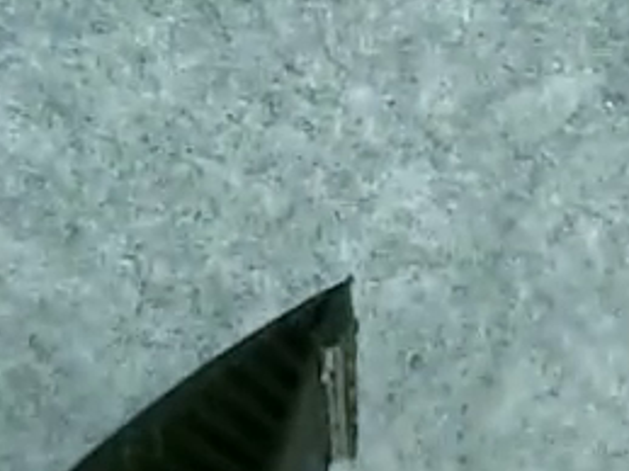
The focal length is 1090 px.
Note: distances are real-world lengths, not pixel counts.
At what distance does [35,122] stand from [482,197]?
0.203ft

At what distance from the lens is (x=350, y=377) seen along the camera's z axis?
0.130 m

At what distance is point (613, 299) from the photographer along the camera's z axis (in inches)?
6.10

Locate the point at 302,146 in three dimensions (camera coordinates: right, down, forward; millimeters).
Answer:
(-2, -12, 150)

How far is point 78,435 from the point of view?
16.9cm

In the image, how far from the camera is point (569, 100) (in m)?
0.145

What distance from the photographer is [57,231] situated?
158 mm

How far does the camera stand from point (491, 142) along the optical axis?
14.8cm

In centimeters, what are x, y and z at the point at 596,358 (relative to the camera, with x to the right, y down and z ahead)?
(4.1, 1.8, 15.9)

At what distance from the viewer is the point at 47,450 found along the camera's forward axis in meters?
0.170

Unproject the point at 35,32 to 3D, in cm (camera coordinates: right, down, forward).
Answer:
(-3.7, -2.7, 14.8)

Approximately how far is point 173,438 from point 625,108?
77 millimetres

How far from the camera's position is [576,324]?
0.157 meters

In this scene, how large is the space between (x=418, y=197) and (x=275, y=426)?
2.07 inches

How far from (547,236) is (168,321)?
0.056 m

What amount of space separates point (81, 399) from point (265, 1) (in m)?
0.065

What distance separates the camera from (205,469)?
0.333 feet
